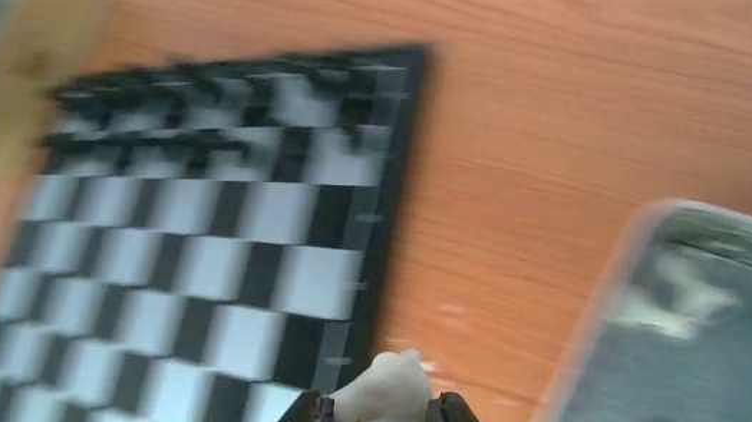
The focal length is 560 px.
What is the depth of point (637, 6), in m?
0.251
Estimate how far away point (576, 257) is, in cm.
22.7
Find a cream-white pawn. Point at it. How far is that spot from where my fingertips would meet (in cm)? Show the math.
Where the fingertips would meet: pixel (385, 415), depth ≈ 9.6 cm
Cream-white pawn: pixel (701, 299), depth ≈ 19.7 cm
Forward = object depth - fingertip depth = 19.7 - 9.6 = 10.1 cm
Right of the fingertips ≈ 11.3 cm
Down from the fingertips ≈ -0.6 cm
Distance = √(forward² + right² + down²) = √(10.1² + 11.3² + (-0.6)²) = 15.2 cm
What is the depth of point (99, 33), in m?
0.439
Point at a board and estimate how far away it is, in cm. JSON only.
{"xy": [187, 280], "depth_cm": 29.2}
